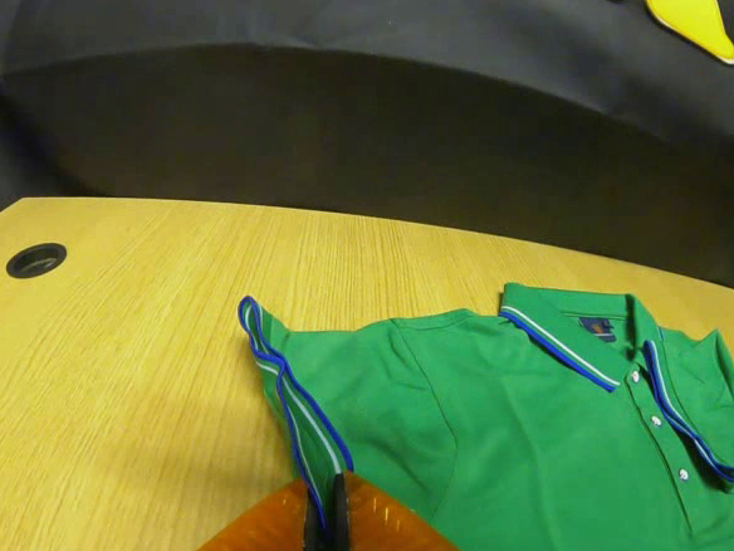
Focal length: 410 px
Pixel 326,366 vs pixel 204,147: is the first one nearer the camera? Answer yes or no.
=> Yes
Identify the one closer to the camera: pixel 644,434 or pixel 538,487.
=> Pixel 538,487
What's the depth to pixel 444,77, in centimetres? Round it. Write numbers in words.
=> Twenty-nine centimetres
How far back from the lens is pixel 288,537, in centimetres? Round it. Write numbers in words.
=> Nine centimetres
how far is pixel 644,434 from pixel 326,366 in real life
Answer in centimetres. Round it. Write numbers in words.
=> Twenty centimetres
